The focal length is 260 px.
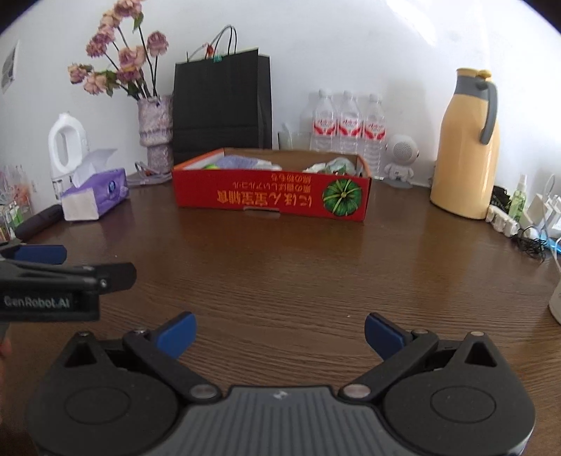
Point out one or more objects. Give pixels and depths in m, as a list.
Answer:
- red box (271, 196): 0.391 m
- yellow thermos (464, 147): 0.379 m

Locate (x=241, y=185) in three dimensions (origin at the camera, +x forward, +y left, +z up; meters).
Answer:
(0.391, 0.064, 0.104)

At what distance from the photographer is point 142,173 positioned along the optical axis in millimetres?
671

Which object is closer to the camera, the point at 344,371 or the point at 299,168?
the point at 344,371

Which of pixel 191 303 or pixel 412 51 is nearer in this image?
pixel 191 303

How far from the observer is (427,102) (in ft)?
1.699

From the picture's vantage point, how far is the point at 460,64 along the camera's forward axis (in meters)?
0.428

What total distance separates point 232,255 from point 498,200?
2.121 ft

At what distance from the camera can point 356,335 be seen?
0.195 m

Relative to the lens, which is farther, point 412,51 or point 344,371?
point 412,51

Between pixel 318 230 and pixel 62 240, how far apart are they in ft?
1.425

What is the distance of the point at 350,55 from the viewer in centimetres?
50.9

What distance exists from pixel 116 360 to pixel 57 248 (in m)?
0.185

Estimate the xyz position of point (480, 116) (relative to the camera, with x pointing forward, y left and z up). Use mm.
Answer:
(333, -370, 253)

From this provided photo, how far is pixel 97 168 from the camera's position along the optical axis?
0.429 m

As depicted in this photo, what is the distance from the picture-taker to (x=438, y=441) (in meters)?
0.034

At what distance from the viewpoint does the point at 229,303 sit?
22.7 centimetres

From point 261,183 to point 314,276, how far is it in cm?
18.6
